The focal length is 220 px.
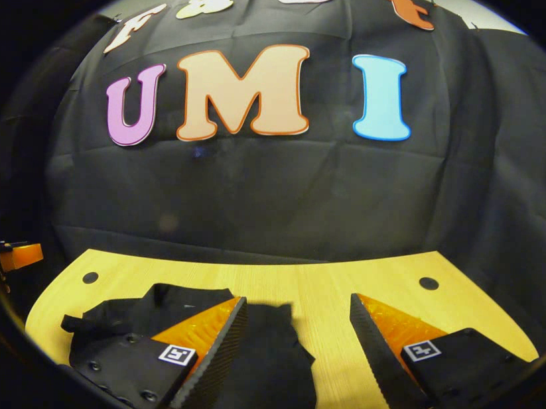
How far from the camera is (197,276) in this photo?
45.8 cm

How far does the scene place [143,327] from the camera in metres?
0.268

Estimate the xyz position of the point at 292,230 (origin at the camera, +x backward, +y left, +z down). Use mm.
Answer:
(-601, -56, 80)

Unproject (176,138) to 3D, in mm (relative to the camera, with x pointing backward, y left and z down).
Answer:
(-567, 283, -222)

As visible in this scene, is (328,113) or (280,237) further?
(280,237)

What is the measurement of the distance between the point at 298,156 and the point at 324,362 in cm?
50.8

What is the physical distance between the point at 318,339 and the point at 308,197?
393 millimetres

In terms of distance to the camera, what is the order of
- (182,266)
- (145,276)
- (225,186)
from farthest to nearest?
(225,186) > (182,266) > (145,276)

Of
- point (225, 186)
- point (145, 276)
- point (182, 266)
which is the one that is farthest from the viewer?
point (225, 186)

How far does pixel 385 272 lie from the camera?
1.472 ft

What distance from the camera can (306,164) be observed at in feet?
1.792

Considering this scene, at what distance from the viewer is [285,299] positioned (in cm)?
38.3

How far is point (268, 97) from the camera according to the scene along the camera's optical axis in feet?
1.657

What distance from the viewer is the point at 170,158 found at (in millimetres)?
589

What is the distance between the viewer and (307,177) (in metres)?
0.555

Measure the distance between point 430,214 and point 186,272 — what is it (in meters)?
0.686

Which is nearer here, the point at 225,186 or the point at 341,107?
the point at 341,107

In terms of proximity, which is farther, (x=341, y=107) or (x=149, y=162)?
(x=149, y=162)

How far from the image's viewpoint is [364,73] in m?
0.443

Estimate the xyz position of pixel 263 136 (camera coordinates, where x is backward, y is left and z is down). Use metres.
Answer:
(-0.542, 0.026, -0.199)

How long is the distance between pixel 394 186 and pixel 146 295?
65.5 centimetres

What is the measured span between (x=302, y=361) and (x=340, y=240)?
0.414 metres

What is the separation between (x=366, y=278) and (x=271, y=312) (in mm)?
233
